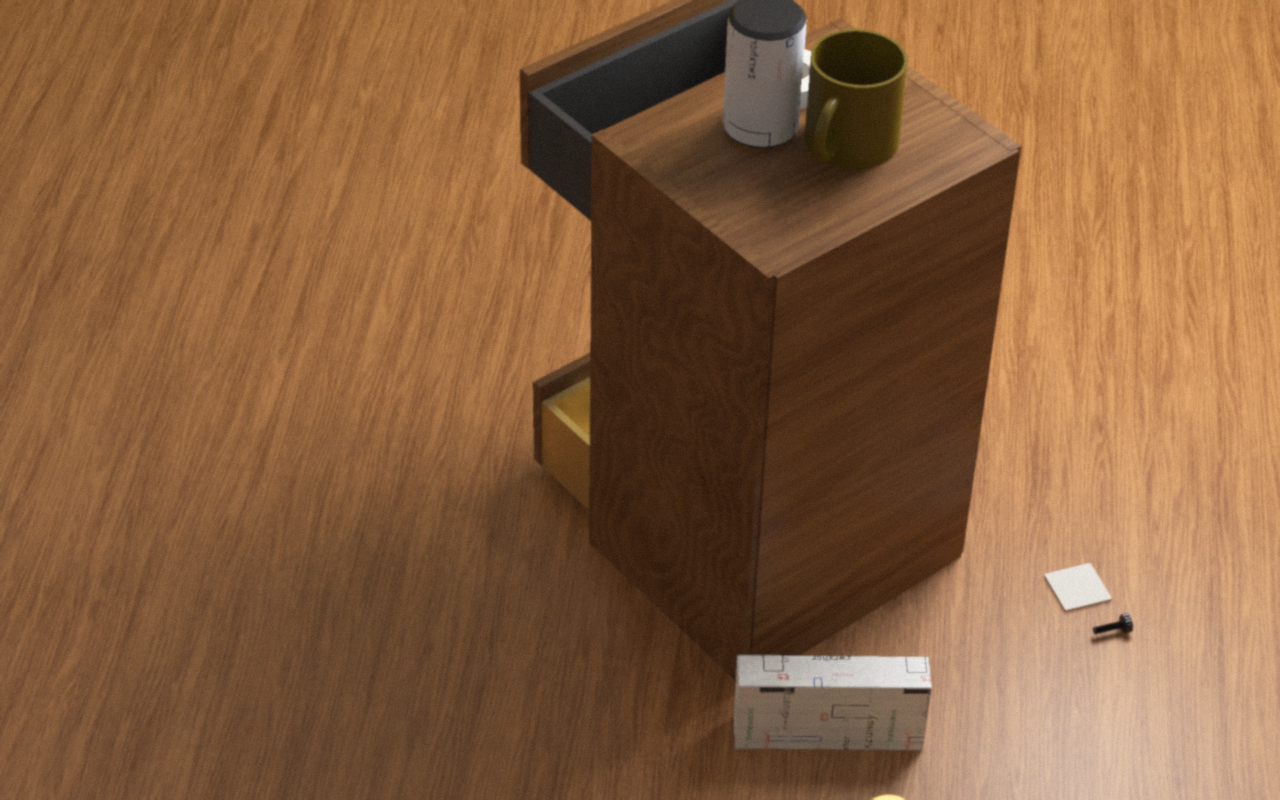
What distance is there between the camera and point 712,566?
2566 mm

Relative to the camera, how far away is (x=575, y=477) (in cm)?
276.5

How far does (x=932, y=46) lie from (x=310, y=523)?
3.504 ft

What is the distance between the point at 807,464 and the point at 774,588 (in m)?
0.15

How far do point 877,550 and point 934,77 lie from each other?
2.887 ft

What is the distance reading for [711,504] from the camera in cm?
251.6

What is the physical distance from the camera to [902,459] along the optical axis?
2567mm

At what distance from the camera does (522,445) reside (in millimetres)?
2855

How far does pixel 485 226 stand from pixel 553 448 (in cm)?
42.0

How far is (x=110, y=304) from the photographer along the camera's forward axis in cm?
300.1

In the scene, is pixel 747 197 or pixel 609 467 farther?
pixel 609 467

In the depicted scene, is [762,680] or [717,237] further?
[762,680]

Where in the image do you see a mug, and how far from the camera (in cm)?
(855, 98), 232.1 cm

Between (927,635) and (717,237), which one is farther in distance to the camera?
(927,635)

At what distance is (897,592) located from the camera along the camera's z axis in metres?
2.71

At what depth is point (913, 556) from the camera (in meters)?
2.69

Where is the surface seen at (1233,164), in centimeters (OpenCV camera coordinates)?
(69.1, -27.4, 321.2)

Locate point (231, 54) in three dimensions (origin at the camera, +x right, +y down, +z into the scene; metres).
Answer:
(-0.493, -0.417, 3.332)

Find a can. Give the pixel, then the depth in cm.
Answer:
(764,71), 233.1 cm
